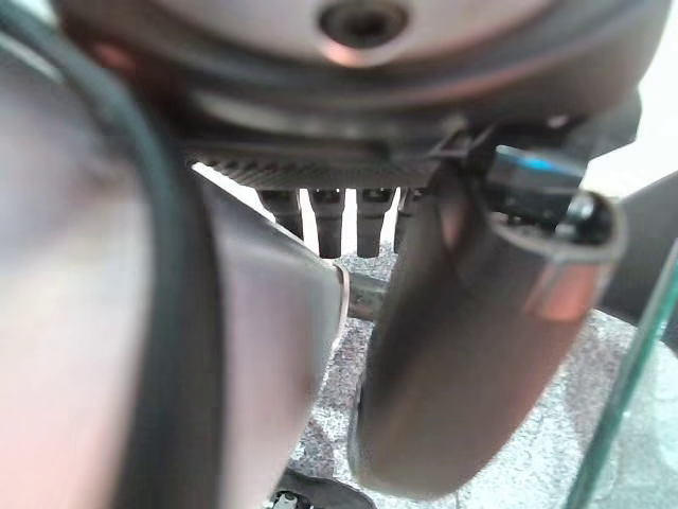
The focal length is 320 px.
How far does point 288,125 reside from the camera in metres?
0.061

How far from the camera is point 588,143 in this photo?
0.058 m

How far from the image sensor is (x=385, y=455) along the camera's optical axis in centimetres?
8.3

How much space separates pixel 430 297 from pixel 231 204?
47mm

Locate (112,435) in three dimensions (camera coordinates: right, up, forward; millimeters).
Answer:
(-36, -25, 48)

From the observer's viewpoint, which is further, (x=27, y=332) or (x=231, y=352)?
(x=231, y=352)

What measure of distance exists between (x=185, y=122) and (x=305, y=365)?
0.237 ft

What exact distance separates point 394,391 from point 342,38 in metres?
0.070

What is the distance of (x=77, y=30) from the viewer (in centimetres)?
4.6

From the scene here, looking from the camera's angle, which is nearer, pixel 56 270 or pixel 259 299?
pixel 56 270

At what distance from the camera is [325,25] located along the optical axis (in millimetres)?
46

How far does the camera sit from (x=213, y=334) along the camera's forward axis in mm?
60

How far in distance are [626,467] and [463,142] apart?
2.280 ft

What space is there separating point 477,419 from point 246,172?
7.9 centimetres

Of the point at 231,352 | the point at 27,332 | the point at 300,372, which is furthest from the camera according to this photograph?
the point at 300,372

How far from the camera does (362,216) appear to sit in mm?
136

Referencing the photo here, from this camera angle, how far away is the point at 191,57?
5.1 centimetres

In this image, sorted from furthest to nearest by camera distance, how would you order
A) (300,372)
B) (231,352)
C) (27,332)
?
(300,372)
(231,352)
(27,332)

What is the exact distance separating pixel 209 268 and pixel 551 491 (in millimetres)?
650

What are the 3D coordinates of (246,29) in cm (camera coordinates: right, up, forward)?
(-1.5, 3.4, 4.6)

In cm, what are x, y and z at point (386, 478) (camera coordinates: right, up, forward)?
(0.9, -5.7, 8.7)

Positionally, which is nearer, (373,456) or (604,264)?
(604,264)

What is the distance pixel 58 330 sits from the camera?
0.147 feet
